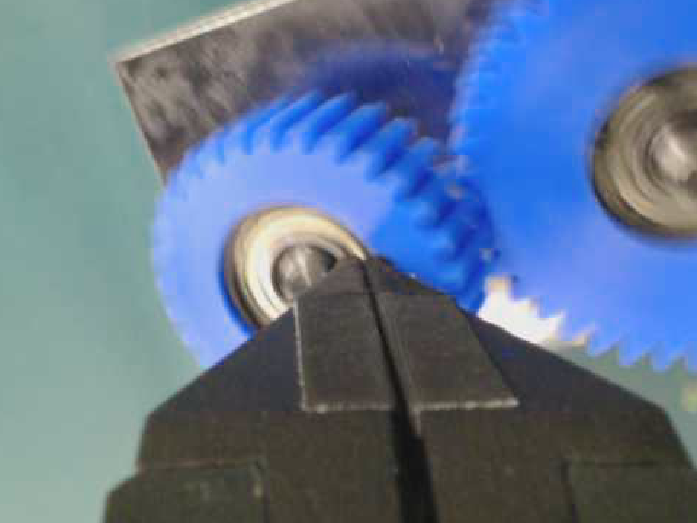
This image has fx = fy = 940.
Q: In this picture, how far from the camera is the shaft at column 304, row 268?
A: Looks like 7.1 inches.
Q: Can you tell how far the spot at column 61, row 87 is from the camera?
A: The depth is 9.6 inches.
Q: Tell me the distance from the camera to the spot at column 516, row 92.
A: Roughly 6.6 inches from the viewpoint.
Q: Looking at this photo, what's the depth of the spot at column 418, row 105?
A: Maybe 8.4 inches.
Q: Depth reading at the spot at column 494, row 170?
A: I'd estimate 6.8 inches.
